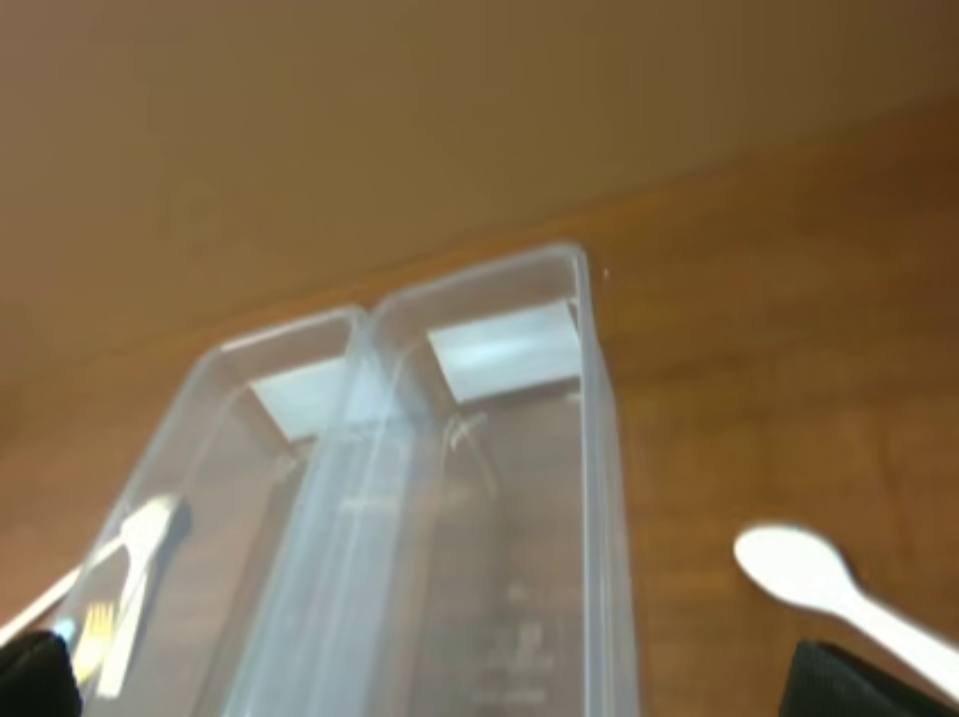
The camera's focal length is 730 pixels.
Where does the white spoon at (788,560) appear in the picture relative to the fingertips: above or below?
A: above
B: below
A

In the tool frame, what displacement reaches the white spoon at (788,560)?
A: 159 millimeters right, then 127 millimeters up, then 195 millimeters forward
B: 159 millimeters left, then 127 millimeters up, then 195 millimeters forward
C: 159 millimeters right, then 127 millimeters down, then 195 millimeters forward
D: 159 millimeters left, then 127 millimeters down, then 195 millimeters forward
C

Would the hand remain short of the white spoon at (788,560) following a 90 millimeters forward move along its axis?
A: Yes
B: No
A

